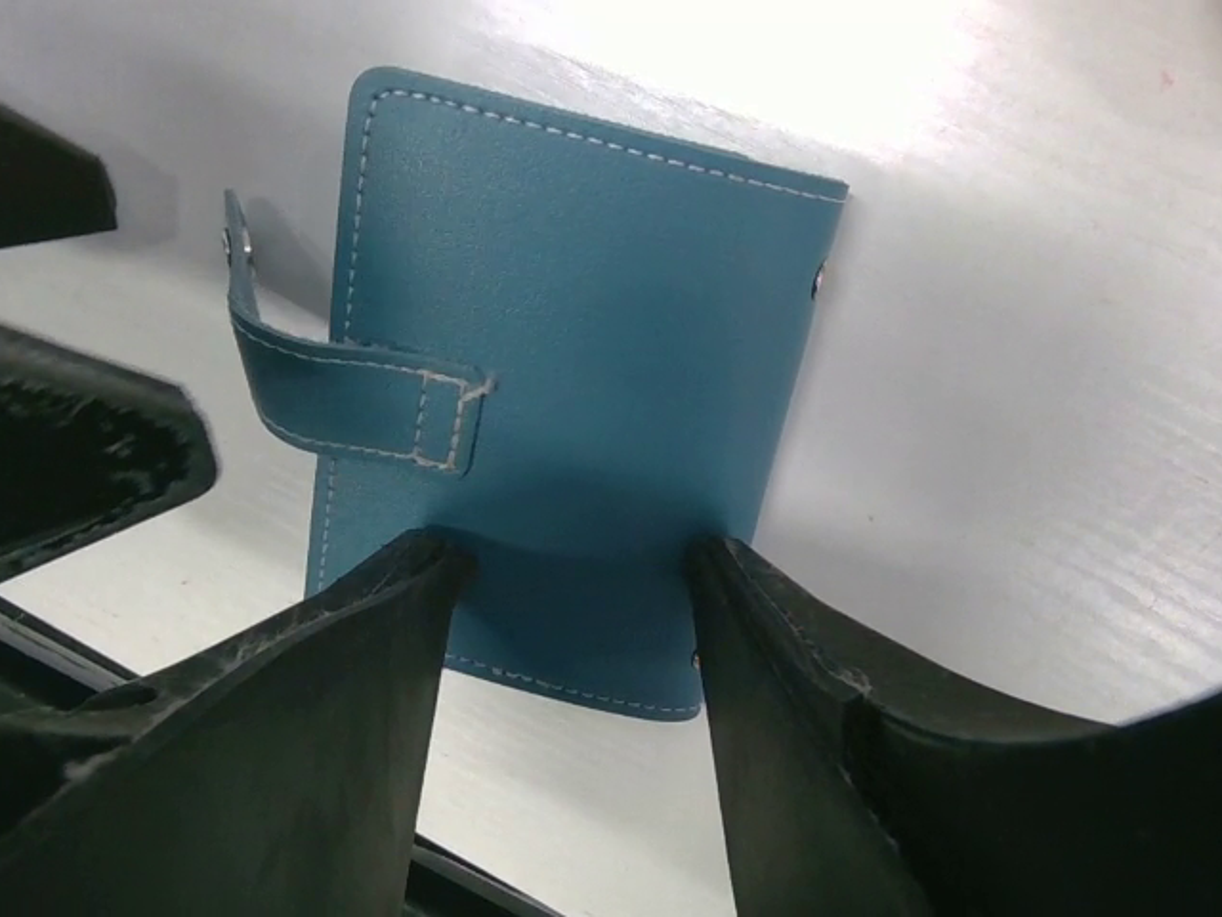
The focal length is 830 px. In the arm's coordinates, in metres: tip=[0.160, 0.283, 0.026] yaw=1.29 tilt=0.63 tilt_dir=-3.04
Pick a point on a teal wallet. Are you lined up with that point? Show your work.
Teal wallet: at (537, 400)
Going straight down, the gripper lands at: (570, 555)
Gap right in the image ≈ -0.004 m
Gap up in the image ≈ 0.030 m
Image right, in the arm's axes = (cos(yaw), sin(yaw)) = (cos(1.29), sin(1.29)) = (0.277, 0.961)
Image up, in the arm's axes = (-sin(yaw), cos(yaw)) = (-0.961, 0.277)
Move = gap right × image right + gap up × image up = -0.004 × (0.277, 0.961) + 0.030 × (-0.961, 0.277) = (-0.030, 0.004) m
Target = tip + move = (0.160, 0.283) + (-0.030, 0.004) = (0.130, 0.287) m
Distance to move = √((-0.030)² + 0.004²) = 0.030 m
Lined up (within 0.02 m)? 0.030 ≥ 0.02, so no
